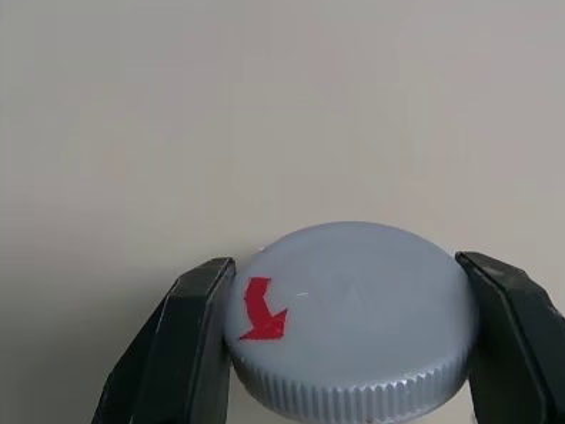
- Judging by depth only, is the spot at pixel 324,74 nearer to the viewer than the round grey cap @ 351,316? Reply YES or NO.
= NO
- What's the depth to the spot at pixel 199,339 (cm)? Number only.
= 9.0
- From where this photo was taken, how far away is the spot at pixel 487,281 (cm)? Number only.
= 10.4
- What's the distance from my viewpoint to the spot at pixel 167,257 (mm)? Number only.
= 190
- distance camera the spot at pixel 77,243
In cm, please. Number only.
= 19.3
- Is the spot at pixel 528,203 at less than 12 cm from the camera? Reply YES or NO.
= NO
